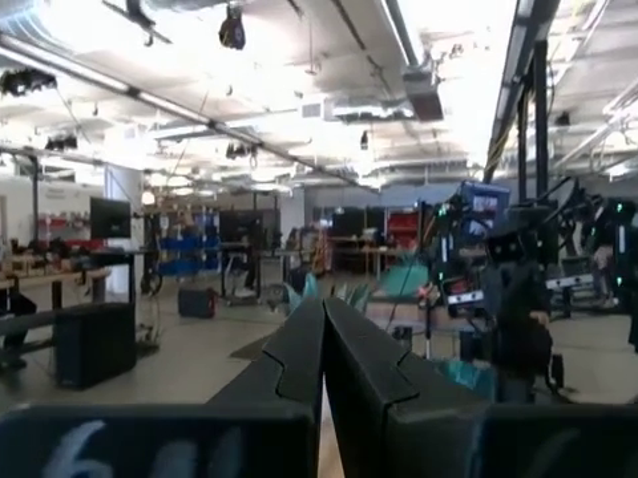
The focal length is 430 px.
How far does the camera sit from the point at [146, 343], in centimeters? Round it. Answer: 408 centimeters
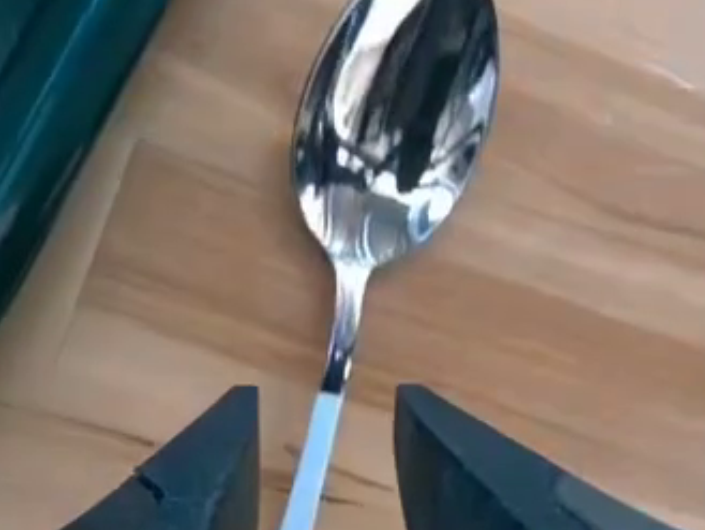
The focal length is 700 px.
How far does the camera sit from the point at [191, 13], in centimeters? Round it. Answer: 12 centimeters
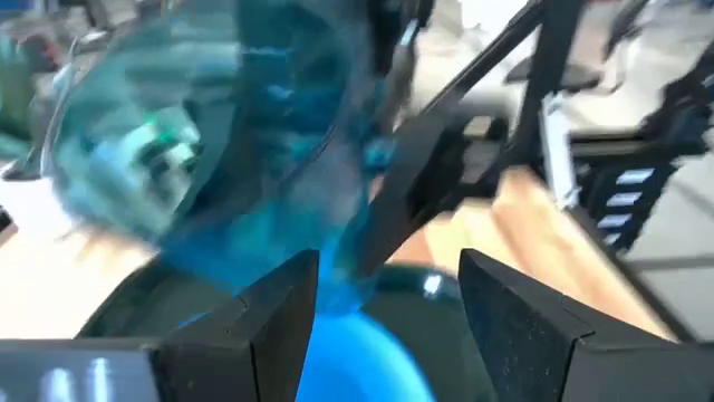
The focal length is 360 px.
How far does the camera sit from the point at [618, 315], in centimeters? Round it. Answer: 33 centimeters
